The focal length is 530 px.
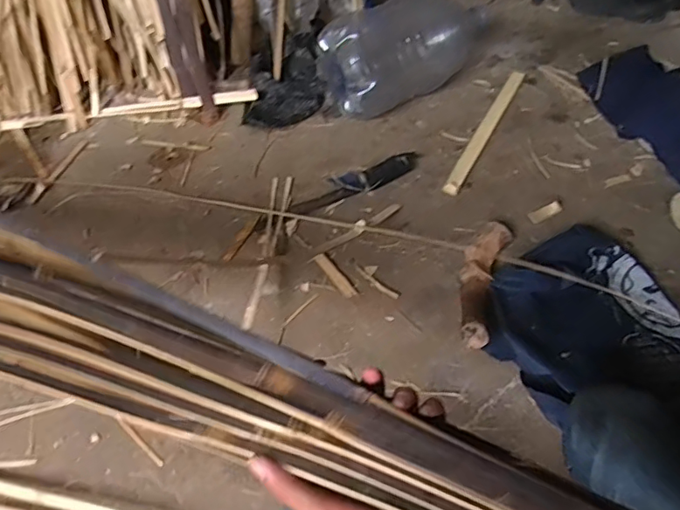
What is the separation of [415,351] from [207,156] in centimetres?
71.3

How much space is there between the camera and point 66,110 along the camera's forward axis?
1.405 m

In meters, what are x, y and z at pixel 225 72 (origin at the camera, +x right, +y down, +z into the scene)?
(-0.321, -0.510, 1.475)

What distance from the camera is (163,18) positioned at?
131.0 cm

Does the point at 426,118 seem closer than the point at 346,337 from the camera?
No

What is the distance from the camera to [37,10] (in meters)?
1.314

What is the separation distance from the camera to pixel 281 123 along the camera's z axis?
1.379 m

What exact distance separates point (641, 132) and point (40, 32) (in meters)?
1.472

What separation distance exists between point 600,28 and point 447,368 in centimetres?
112.9

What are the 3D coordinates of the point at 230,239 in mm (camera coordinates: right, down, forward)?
(-235, -33, 1139)

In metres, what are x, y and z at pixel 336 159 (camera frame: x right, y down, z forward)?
(-0.010, -0.228, 1.272)

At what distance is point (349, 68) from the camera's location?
1.202 meters

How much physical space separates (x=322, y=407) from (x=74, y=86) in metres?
1.321

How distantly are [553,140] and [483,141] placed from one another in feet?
0.527

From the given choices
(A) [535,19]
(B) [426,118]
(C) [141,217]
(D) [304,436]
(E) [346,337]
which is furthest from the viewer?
(A) [535,19]

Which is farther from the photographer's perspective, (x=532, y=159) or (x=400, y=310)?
(x=532, y=159)

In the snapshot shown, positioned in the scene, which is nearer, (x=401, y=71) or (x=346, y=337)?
(x=346, y=337)

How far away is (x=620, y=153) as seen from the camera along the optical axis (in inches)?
47.50

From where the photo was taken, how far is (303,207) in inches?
46.04

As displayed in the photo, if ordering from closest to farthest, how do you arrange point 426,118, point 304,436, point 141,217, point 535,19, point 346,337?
point 304,436 < point 346,337 < point 141,217 < point 426,118 < point 535,19

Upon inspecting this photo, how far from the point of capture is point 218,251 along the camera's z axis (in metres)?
1.131

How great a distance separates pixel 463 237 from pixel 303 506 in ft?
2.648

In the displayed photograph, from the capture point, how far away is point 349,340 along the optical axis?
972mm
